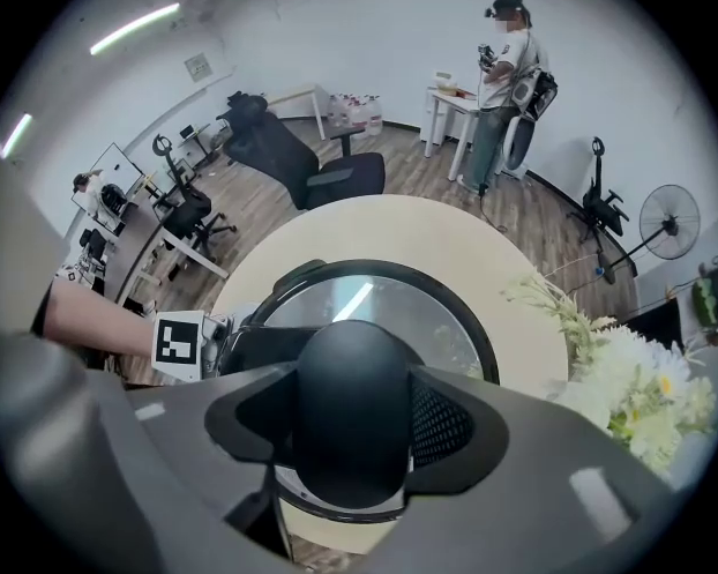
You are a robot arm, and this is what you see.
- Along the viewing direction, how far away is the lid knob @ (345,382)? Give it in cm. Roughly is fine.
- 9 cm
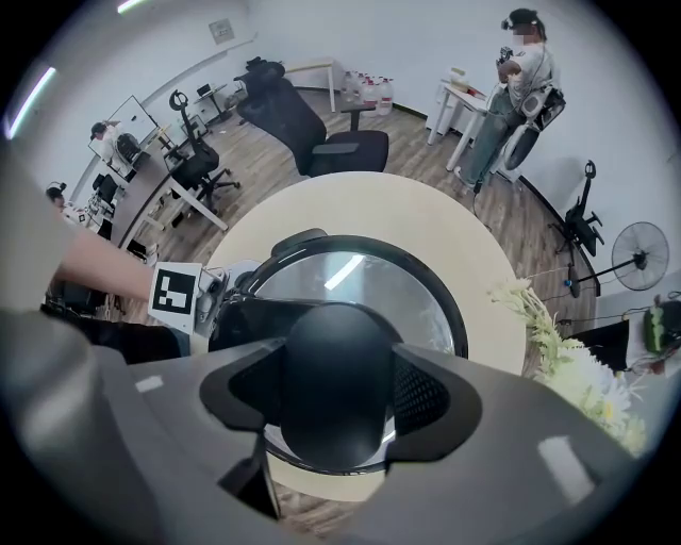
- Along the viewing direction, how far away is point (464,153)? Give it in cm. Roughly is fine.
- 148 cm
